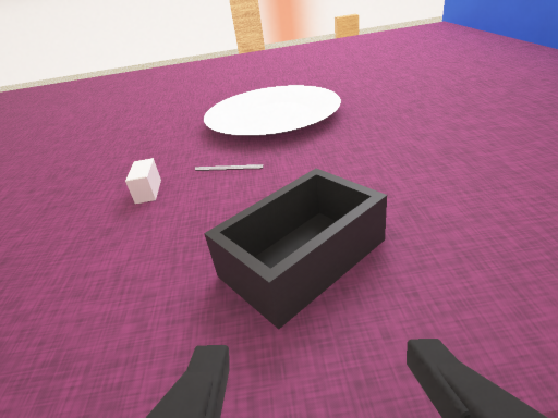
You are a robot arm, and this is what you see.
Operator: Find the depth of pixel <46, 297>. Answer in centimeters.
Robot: 27.2 cm
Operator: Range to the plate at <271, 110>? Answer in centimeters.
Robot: 53.9 cm
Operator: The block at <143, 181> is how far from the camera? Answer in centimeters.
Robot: 35.6 cm
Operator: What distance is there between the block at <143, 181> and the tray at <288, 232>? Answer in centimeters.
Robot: 16.2 cm
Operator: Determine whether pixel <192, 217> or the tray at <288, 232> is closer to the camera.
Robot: the tray at <288, 232>
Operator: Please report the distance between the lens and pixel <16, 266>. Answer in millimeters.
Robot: 309 mm
